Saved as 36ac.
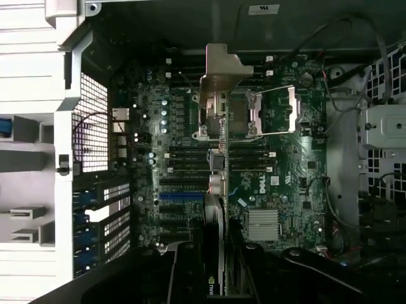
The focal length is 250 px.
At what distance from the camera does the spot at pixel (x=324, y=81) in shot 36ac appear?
roughly 13.4 inches
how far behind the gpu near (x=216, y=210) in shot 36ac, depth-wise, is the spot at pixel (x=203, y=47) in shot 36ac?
roughly 8.2 inches
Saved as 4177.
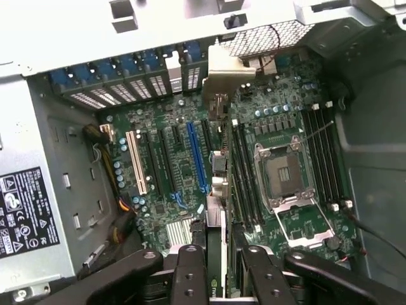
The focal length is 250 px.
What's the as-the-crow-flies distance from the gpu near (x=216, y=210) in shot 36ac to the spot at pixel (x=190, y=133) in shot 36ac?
roughly 9.2 inches
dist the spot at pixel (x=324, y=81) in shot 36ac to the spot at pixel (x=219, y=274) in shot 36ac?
roughly 12.2 inches
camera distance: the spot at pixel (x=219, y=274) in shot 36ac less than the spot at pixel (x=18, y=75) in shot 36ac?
yes
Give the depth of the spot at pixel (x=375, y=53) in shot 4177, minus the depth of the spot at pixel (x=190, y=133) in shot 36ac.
-4.1 inches
